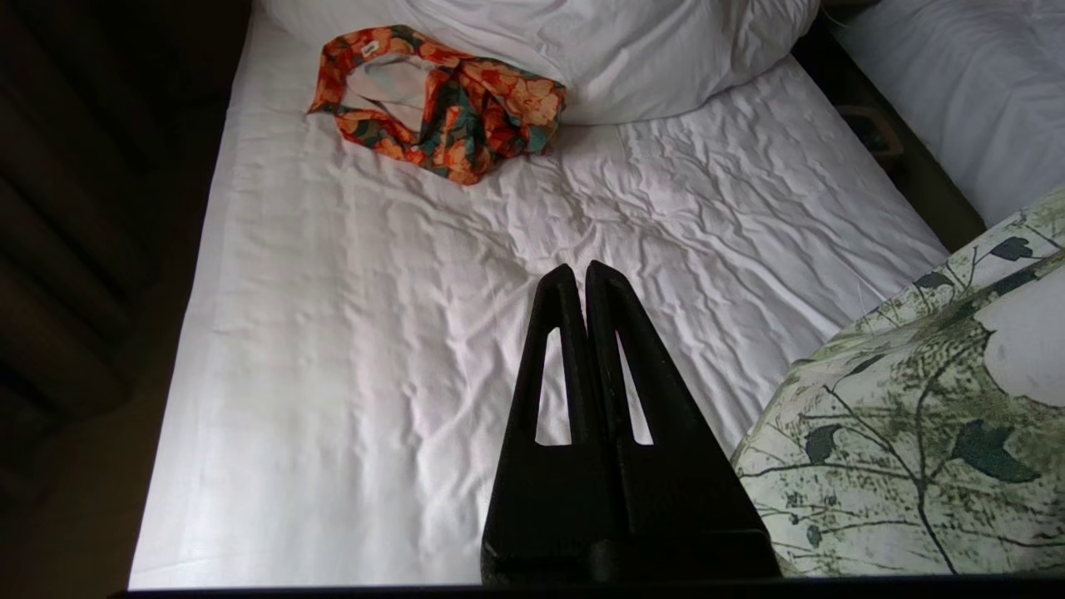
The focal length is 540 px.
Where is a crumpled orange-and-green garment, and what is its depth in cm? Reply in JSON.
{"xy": [441, 100], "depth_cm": 85.5}
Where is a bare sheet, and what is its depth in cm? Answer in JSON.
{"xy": [374, 334], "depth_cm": 71.4}
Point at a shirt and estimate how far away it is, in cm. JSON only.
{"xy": [478, 111], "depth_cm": 85.3}
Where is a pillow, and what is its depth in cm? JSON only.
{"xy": [632, 49], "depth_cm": 91.3}
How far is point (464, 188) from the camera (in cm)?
88.9
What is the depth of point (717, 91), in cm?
102.2
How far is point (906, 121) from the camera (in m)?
1.445
